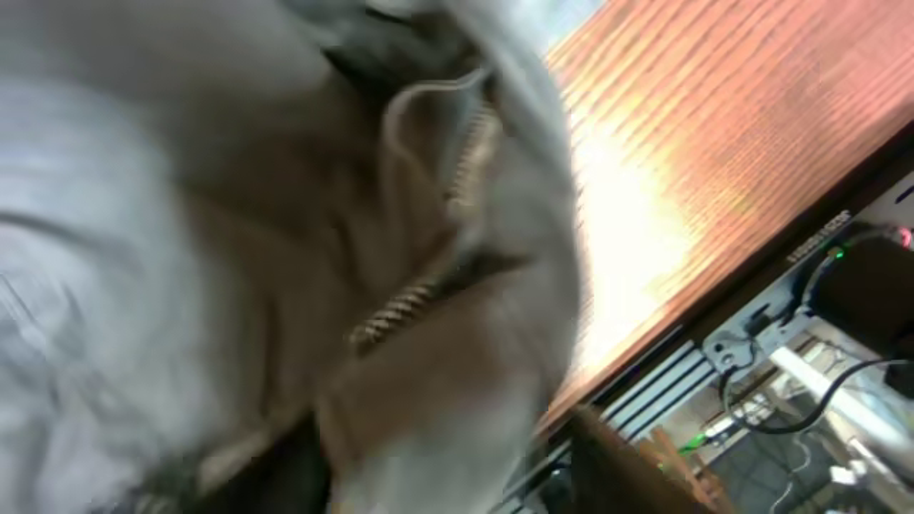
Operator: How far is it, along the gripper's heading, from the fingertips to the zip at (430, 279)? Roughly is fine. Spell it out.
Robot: Thirteen centimetres
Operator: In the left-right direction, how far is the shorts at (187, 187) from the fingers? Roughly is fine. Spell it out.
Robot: Left by eleven centimetres
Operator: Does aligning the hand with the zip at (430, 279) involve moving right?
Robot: Nope
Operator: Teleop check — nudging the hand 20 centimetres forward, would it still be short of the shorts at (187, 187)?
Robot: Nope
